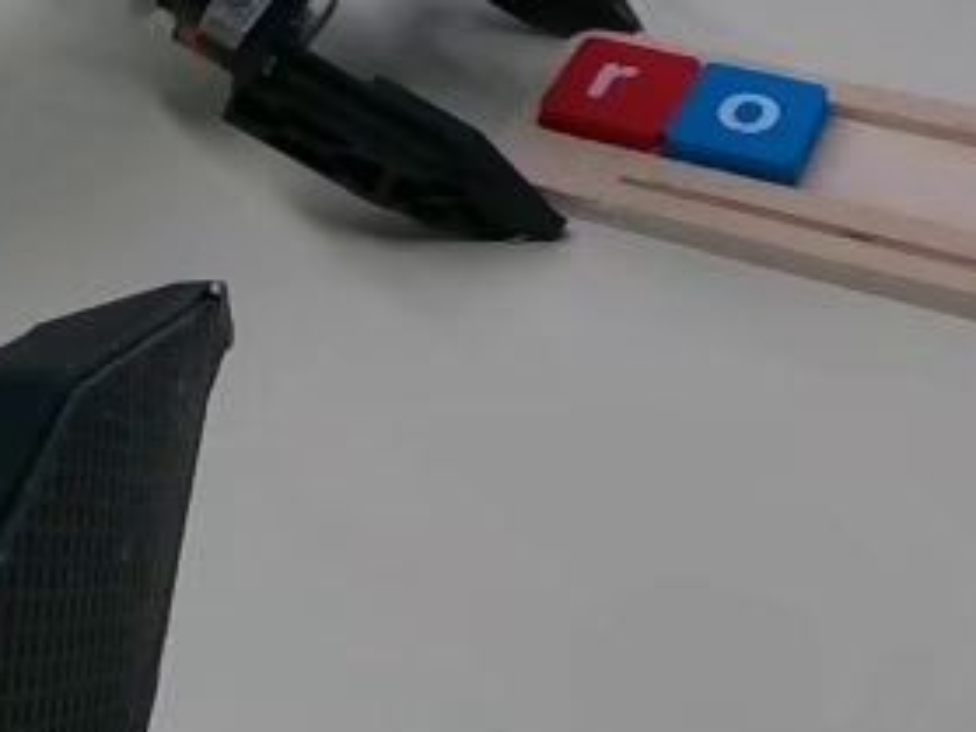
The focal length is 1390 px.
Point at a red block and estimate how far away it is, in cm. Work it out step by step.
Location: (620, 92)
Edge pixels: (558, 78), (677, 108)
Span in the image = √((677 - 558)² + (108 - 78)²) = 123 px
Real span ≈ 3.0 cm
Depth = focal length · real span / span in the image = 1390 · 3.0 / 123 = 33.9 cm
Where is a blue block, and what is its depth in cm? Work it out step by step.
Location: (746, 124)
Edge pixels: (683, 106), (815, 137)
Span in the image = √((815 - 683)² + (137 - 106)²) = 136 px
Real span ≈ 3.2 cm
Depth = focal length · real span / span in the image = 1390 · 3.2 / 136 = 32.7 cm
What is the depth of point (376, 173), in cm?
29.7
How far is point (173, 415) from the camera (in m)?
0.090
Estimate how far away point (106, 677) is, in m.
0.076
